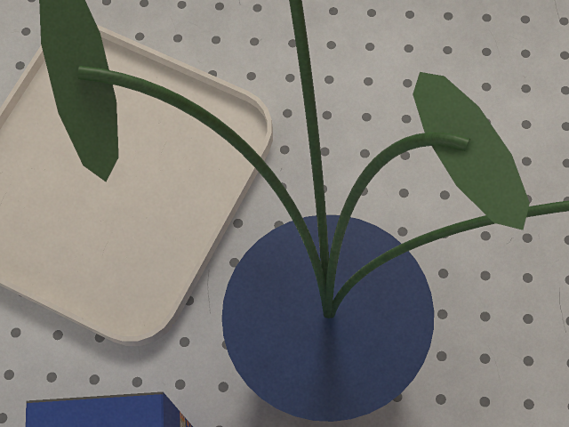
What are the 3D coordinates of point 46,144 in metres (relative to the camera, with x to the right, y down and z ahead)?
(-0.156, -0.045, 0.690)

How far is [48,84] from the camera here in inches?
27.78

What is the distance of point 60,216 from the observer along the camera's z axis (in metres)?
0.673

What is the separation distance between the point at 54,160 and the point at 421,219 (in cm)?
24.1

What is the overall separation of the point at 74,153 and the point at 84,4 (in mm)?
388

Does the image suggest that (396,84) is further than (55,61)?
Yes

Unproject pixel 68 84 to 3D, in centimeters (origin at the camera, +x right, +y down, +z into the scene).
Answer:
(-6.3, -3.8, 30.7)

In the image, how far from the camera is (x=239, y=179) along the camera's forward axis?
2.218 ft

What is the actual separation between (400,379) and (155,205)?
21.9 centimetres

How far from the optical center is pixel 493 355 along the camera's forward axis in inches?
24.90

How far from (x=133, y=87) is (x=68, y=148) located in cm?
39.2

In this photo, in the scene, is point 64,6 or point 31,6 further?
point 31,6

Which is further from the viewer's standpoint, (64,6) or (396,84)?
(396,84)

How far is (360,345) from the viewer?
1.763ft

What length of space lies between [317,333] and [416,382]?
11.5 cm

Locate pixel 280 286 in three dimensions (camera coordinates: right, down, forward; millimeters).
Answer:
(-2, 38, 550)

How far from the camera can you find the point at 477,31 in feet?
2.323

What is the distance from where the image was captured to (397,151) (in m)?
0.312

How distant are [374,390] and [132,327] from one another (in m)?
0.182

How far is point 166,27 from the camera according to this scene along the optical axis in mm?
720

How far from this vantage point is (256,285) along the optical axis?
0.551 metres
